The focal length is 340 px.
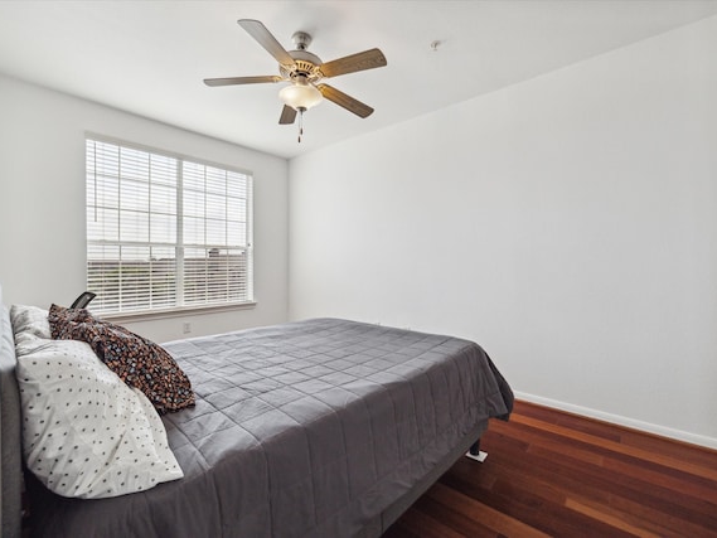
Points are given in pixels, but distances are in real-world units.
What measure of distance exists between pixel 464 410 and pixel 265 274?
11.1ft

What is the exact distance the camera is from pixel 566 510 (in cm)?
163

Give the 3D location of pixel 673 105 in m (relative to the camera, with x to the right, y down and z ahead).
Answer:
(2.06, -1.08, 2.32)

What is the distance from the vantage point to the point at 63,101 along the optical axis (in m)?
2.89

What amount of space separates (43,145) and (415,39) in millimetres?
3143

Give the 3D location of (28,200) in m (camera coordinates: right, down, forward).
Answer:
(-2.76, -0.57, 2.75)

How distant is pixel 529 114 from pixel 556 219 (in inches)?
35.8

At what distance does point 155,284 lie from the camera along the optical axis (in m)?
3.55

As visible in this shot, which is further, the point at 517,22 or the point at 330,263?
the point at 330,263

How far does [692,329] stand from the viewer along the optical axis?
227 cm

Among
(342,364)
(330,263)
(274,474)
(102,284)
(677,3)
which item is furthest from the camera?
(330,263)

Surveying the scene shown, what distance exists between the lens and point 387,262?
3823 millimetres

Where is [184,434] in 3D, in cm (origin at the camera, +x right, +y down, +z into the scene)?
(-53, 50, 101)

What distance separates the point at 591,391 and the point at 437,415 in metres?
1.72

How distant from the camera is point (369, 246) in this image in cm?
398

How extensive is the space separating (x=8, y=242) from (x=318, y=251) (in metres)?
2.95

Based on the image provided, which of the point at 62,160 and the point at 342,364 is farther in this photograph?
the point at 62,160

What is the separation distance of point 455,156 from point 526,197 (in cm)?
78

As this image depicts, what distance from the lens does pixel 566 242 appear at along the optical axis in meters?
2.71

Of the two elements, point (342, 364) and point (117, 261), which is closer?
point (342, 364)

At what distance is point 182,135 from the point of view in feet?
12.1

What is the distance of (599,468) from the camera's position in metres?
1.97

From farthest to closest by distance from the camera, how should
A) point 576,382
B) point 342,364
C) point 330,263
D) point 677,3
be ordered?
point 330,263 > point 576,382 > point 677,3 > point 342,364
